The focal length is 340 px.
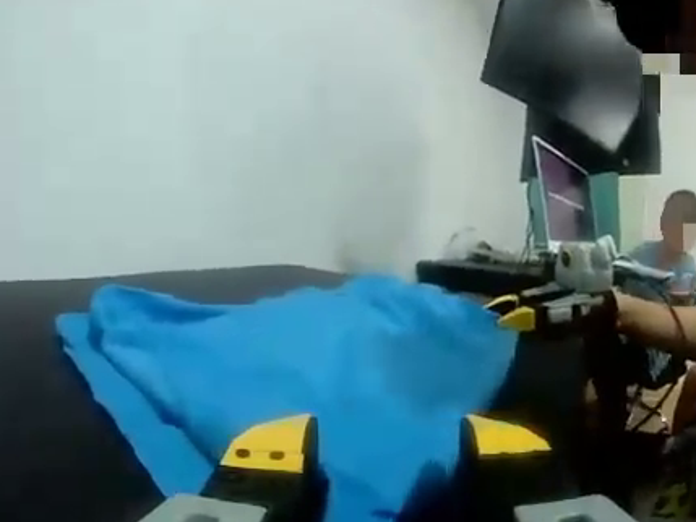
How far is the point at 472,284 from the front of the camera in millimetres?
1390

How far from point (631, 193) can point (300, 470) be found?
210.9 cm

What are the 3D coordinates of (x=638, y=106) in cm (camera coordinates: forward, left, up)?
(66.5, -83.7, 47.4)

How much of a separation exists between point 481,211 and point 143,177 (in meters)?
1.796

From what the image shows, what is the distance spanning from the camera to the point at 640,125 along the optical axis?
0.695 meters

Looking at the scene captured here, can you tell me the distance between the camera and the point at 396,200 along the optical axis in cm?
125.6

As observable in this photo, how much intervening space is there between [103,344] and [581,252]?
1.703ft

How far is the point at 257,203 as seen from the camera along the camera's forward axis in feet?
2.649

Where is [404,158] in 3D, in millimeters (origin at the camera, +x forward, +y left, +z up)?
(1251, -209, 392)

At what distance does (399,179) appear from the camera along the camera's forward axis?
4.092 ft

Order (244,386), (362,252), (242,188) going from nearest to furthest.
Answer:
1. (244,386)
2. (242,188)
3. (362,252)

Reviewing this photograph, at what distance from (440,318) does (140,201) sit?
0.582 m

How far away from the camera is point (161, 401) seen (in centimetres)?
15.4

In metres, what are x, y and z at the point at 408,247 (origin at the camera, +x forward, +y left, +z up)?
(1.376, -0.242, 0.056)

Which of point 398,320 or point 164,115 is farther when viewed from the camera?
point 164,115

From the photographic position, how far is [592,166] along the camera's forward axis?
2.625ft

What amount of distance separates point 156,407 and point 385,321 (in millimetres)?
258

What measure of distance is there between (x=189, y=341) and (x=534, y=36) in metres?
0.762

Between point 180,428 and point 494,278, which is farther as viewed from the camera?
point 494,278

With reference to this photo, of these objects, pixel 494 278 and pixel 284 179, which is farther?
pixel 494 278

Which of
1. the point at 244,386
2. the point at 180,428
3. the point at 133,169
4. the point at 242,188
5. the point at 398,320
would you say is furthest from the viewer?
the point at 242,188

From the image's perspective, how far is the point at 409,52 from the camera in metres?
1.166

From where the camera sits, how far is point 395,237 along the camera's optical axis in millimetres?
1291
